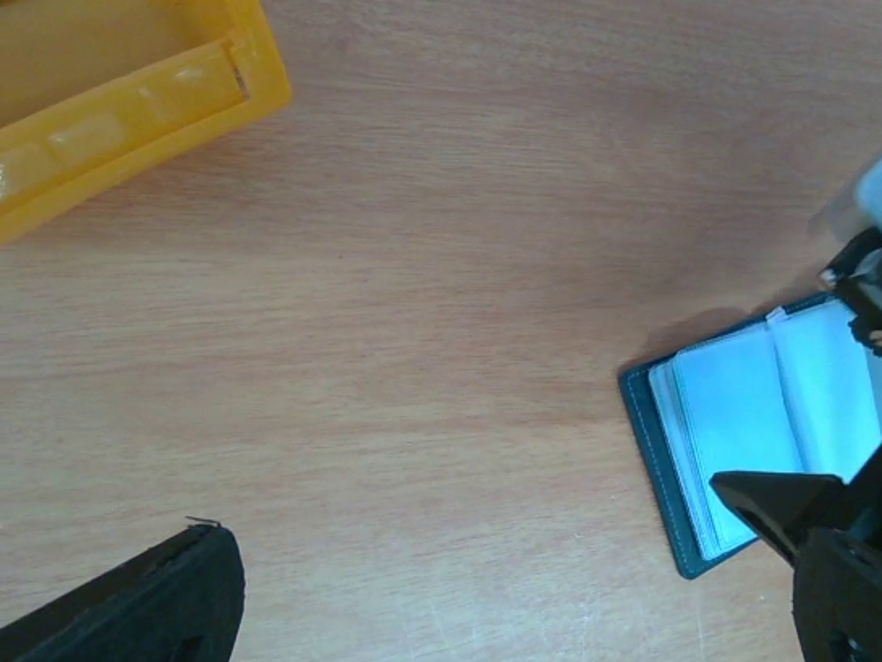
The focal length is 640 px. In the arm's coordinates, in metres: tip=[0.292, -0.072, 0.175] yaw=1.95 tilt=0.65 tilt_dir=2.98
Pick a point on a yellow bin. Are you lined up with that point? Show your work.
Yellow bin: at (159, 20)
Where the gripper would land if lowered straight down: (362, 459)
Error right in the image ≈ -0.081 m
Error up in the image ≈ 0.162 m
Image right, in the arm's axes = (cos(yaw), sin(yaw)) = (cos(1.95), sin(1.95)) = (-0.370, 0.929)
Image up, in the arm's axes = (-sin(yaw), cos(yaw)) = (-0.929, -0.370)
Move = error right × image right + error up × image up = -0.081 × (-0.370, 0.929) + 0.162 × (-0.929, -0.370) = (-0.121, -0.135) m
New position = tip + move = (0.292, -0.072) + (-0.121, -0.135) = (0.171, -0.207) m
Length of the move = √((-0.121)² + (-0.135)²) = 0.181 m
Lined up (within 0.02 m)? 0.181 ≥ 0.02, so no
